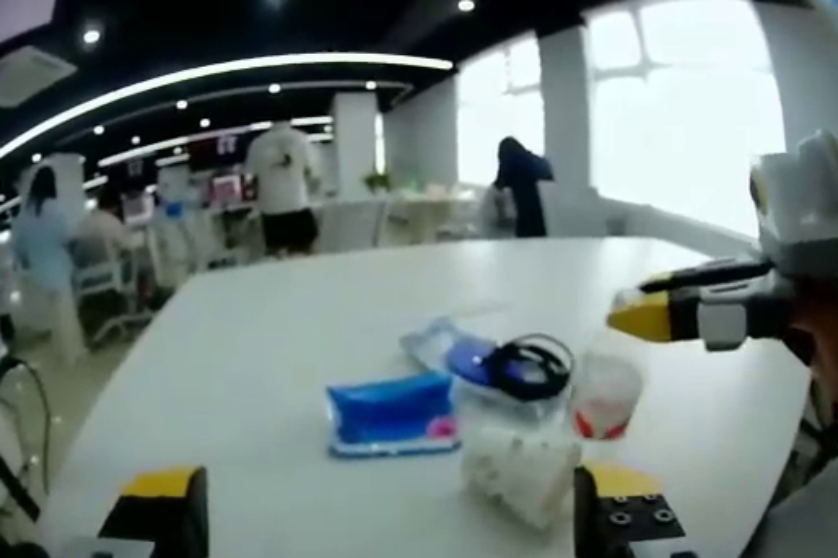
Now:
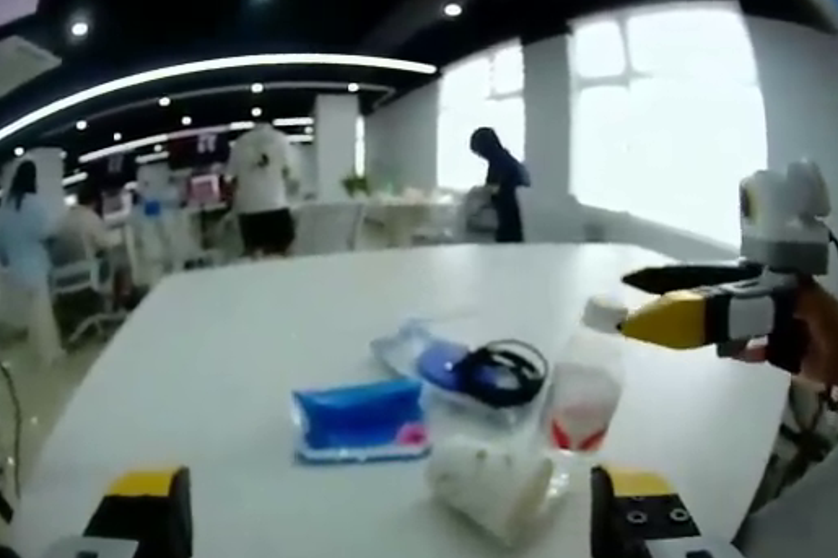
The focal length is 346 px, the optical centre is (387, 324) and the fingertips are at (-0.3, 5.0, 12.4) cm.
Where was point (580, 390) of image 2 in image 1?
[604, 382]
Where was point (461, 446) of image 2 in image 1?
[492, 437]
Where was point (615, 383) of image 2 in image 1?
[639, 375]
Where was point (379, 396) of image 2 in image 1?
[411, 390]
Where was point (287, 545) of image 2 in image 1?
[319, 537]
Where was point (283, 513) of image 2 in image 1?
[316, 506]
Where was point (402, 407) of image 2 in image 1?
[433, 401]
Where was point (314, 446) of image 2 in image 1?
[346, 440]
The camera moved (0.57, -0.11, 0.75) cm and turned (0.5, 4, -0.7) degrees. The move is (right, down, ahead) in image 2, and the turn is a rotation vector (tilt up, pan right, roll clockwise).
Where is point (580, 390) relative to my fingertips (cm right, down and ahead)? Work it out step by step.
In image 1: (604, 382)
Lens distortion: too large to triangulate
Depth by eye ≈ 20.5 cm
Right of the camera ≈ 13.1 cm
Down from the camera ≈ 4.5 cm
From the fingertips = (right, down, depth) − fingertips = (13.1, 4.5, 20.5) − (-0.3, 5.0, 12.4) = (13.4, -0.5, 8.1) cm
Between the fingers? no
